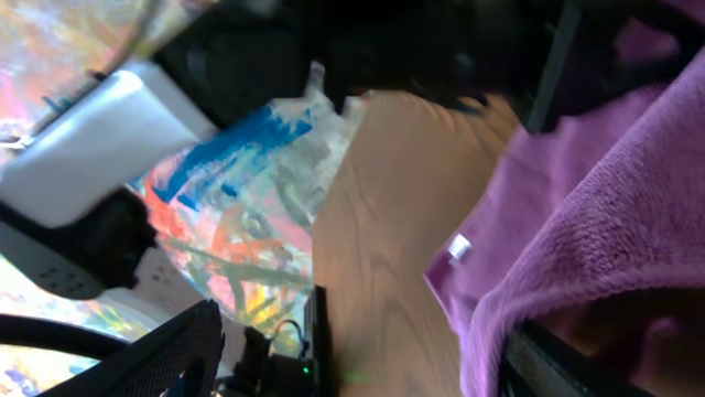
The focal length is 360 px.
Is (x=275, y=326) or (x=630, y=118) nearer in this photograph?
(x=630, y=118)

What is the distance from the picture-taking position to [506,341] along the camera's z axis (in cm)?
8.1

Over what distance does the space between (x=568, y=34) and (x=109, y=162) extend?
0.865ft

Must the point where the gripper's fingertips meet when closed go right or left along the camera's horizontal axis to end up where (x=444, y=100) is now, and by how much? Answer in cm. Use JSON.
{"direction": "right", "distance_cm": 5.2}

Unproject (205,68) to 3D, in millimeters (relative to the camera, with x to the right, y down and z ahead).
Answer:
(-72, -64, 177)

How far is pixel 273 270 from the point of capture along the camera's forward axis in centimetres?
142.3

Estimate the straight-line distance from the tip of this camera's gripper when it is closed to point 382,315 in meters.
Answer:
0.358

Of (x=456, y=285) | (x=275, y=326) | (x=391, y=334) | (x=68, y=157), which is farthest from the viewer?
(x=275, y=326)

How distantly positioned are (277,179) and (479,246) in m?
1.028

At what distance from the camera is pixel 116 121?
20.6cm

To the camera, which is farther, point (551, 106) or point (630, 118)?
point (630, 118)

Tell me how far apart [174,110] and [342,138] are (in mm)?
1034

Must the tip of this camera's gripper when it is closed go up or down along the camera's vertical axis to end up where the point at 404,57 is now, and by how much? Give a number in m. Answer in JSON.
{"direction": "up", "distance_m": 0.104}

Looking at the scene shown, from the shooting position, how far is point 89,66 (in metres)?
1.077

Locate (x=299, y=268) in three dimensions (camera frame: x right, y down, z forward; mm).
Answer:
(-200, 285, 1427)

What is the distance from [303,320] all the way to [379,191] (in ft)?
0.936

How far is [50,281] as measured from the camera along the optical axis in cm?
28.8

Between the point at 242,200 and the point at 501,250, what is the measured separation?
1.119 metres

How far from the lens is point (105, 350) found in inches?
13.19

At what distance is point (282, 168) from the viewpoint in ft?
4.076

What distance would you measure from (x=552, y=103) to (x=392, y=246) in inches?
13.23

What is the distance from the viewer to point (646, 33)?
176 millimetres

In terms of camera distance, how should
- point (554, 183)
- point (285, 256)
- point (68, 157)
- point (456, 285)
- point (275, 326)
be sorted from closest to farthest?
point (68, 157)
point (554, 183)
point (456, 285)
point (285, 256)
point (275, 326)

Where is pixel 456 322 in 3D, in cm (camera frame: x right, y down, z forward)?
(9.0, 10.5, 29.8)

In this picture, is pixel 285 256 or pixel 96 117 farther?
pixel 285 256

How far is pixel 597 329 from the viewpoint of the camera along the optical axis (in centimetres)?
19.1

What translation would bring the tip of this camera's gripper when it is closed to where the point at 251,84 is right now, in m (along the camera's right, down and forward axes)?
(-0.049, -0.092, 0.086)
